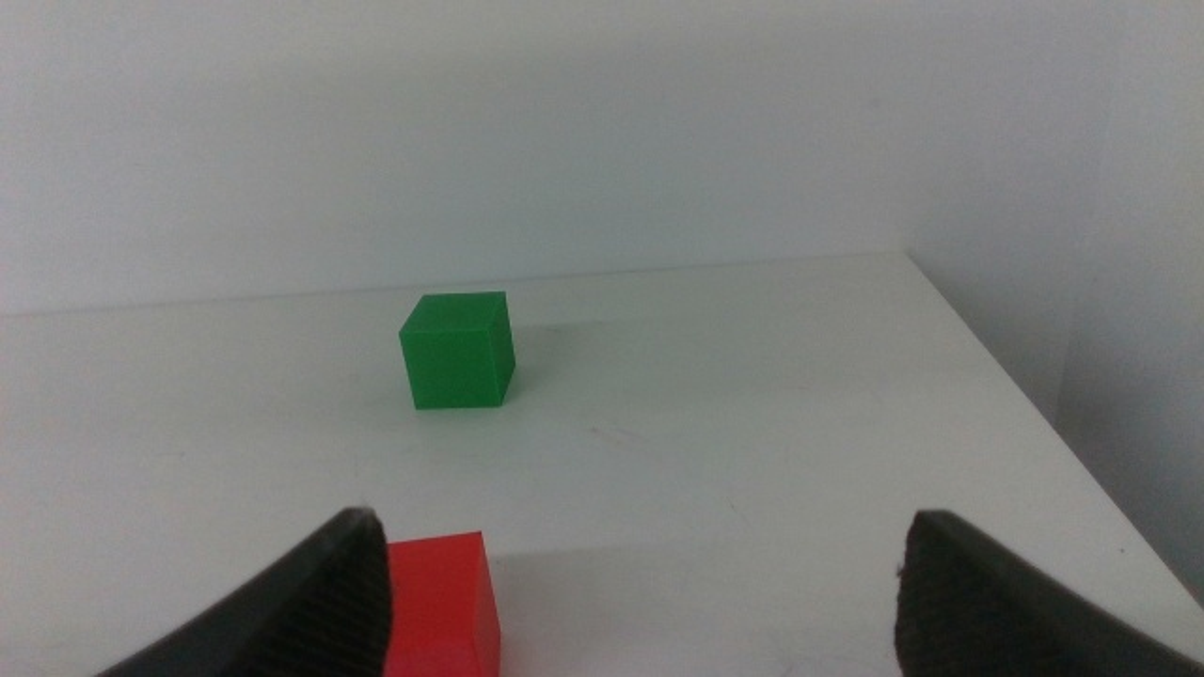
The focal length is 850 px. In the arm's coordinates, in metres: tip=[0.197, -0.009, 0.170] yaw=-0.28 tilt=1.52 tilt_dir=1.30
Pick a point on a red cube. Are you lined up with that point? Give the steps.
Red cube: pixel (439, 602)
Where the gripper would land, going straight down: below the image
Error right in the image: about -0.067 m
Error up in the image: about 0.119 m
Image right, in the arm's axes = (cos(yaw), sin(yaw)) = (cos(-0.28), sin(-0.28)) = (0.961, -0.276)
Image up, in the arm's axes = (-sin(yaw), cos(yaw)) = (0.276, 0.961)
Move = error right * image right + error up * image up = -0.067 * (0.961, -0.276) + 0.119 * (0.276, 0.961) = (-0.032, 0.133) m
Target = tip + move = (0.197, -0.009) + (-0.032, 0.133) = (0.165, 0.124) m
Length of the move = sqrt((-0.032)^2 + 0.133^2) = 0.137 m
Lined up (within 0.02 m)? 0.137 >= 0.02, so no
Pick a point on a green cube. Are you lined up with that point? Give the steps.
Green cube: pixel (458, 352)
Where the gripper would land, going straight down: below the image
Error right in the image: about -0.096 m
Error up in the image: about 0.331 m
Image right, in the arm's axes = (cos(yaw), sin(yaw)) = (cos(-0.28), sin(-0.28)) = (0.961, -0.276)
Image up, in the arm's axes = (-sin(yaw), cos(yaw)) = (0.276, 0.961)
Move = error right * image right + error up * image up = -0.096 * (0.961, -0.276) + 0.331 * (0.276, 0.961) = (-0.001, 0.345) m
Target = tip + move = (0.197, -0.009) + (-0.001, 0.345) = (0.196, 0.336) m
Length of the move = sqrt((-0.001)^2 + 0.345^2) = 0.345 m
Lined up (within 0.02 m)? 0.345 >= 0.02, so no
